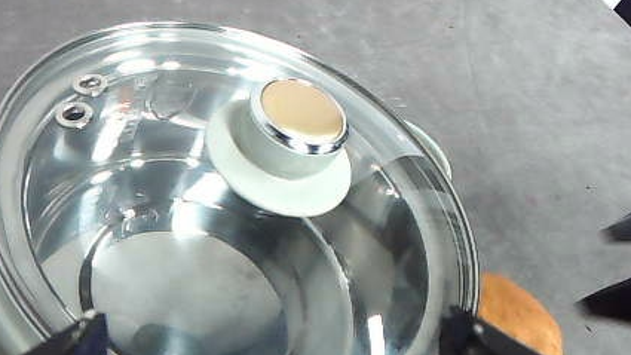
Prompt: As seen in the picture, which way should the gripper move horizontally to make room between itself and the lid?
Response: right

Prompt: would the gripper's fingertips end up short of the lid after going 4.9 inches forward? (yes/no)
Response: yes

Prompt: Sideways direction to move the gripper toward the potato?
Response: right

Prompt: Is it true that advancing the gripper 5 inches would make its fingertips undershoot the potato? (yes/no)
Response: yes

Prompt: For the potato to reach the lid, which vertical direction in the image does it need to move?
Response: up

